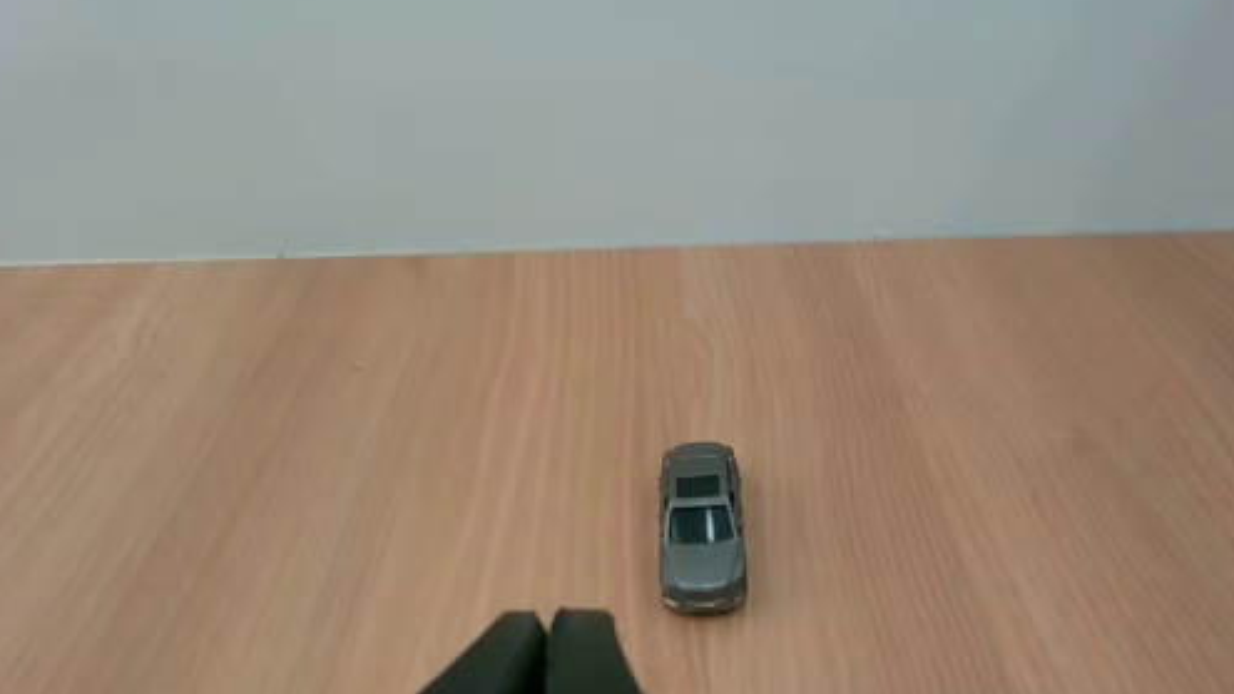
width across the small grey toy car	25 mm
depth at the small grey toy car	303 mm
